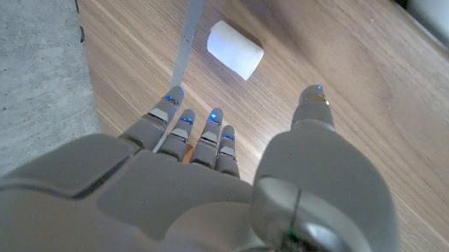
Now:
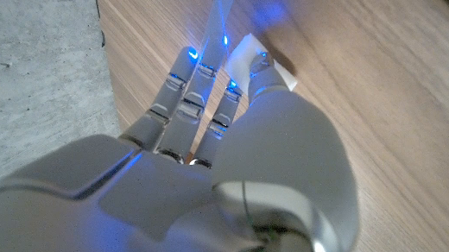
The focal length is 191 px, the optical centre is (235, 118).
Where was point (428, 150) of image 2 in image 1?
[364, 87]
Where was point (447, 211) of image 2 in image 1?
[382, 134]
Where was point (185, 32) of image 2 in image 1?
[168, 17]
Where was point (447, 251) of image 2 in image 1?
[387, 168]
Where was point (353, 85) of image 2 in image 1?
[308, 43]
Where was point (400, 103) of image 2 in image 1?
[341, 53]
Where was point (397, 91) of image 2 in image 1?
[338, 43]
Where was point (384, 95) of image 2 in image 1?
[330, 48]
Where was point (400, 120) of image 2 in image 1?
[343, 67]
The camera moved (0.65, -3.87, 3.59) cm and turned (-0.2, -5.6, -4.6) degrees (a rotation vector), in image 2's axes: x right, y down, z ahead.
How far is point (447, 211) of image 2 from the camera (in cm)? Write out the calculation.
Match in image 1: (382, 134)
Lens distortion: small, but non-square pixels can throw off triangulation
Depth by eye ≈ 14.8 cm
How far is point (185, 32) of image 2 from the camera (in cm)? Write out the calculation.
Match in image 1: (168, 17)
Lens distortion: small, but non-square pixels can throw off triangulation
Depth by eye ≈ 24.4 cm
